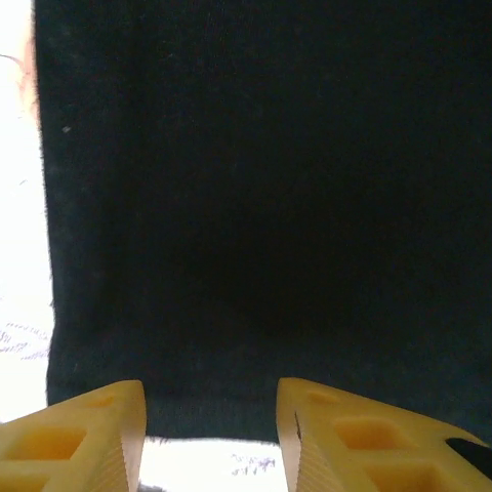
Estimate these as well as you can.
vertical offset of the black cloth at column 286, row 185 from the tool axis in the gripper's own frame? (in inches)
Go 1.6 in up.

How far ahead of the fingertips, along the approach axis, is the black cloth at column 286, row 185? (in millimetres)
Something like 32 mm.

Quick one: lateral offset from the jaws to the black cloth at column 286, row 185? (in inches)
For the black cloth at column 286, row 185: 0.8 in right.

